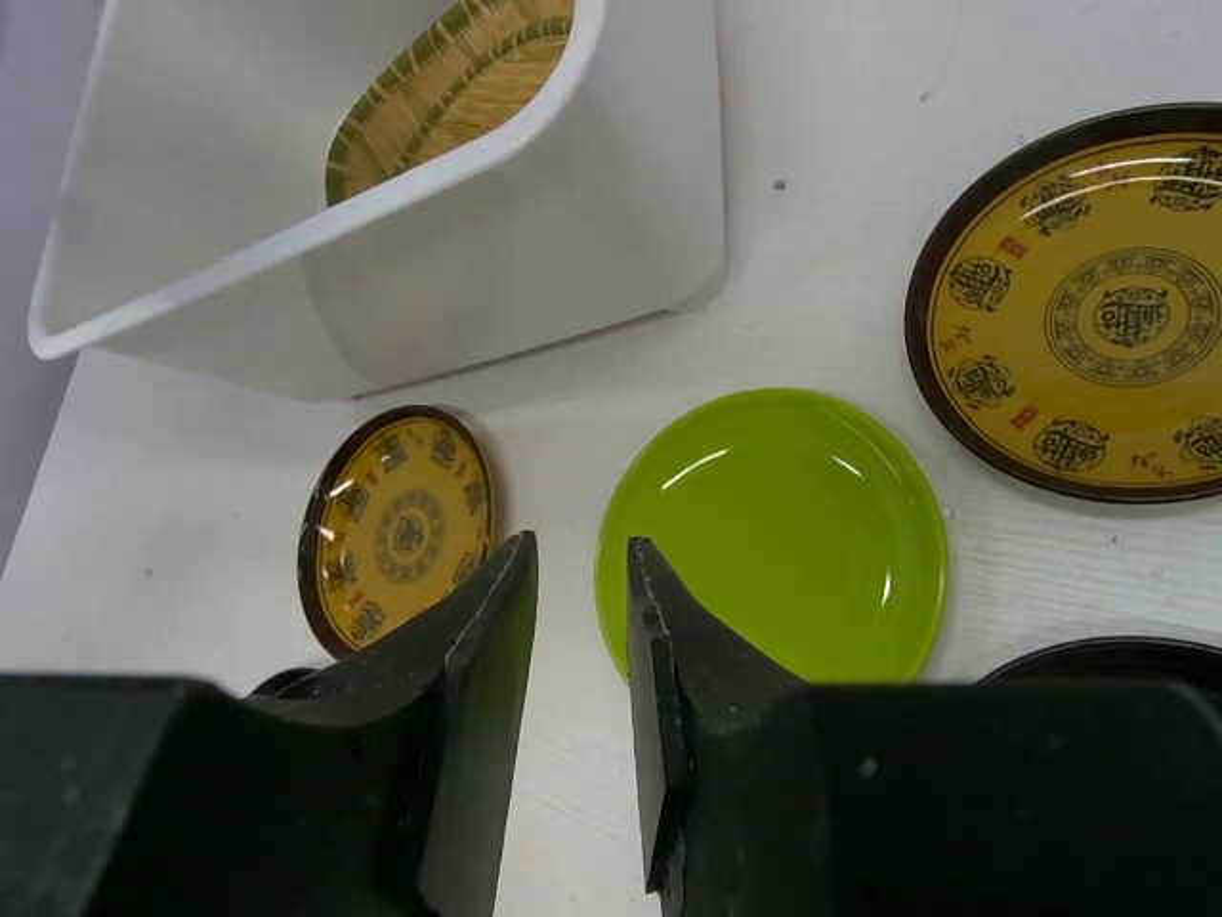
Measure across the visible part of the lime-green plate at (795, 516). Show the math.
Physical size ~ 14.8 cm
Edges: (602, 525), (945, 542)
Size in the image = sqrt((945 - 602)**2 + (542 - 525)**2) = 343 px
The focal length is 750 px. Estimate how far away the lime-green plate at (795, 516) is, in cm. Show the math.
Distance from the camera = focal length * physical size / size in the image = 750 * 14.8 / 343 = 32.4 cm
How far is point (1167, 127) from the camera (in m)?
0.27
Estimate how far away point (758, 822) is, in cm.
4.3
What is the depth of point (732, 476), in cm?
33.2
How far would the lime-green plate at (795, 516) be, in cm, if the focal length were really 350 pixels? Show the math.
Distance from the camera = focal length * physical size / size in the image = 350 * 14.8 / 343 = 15.1 cm
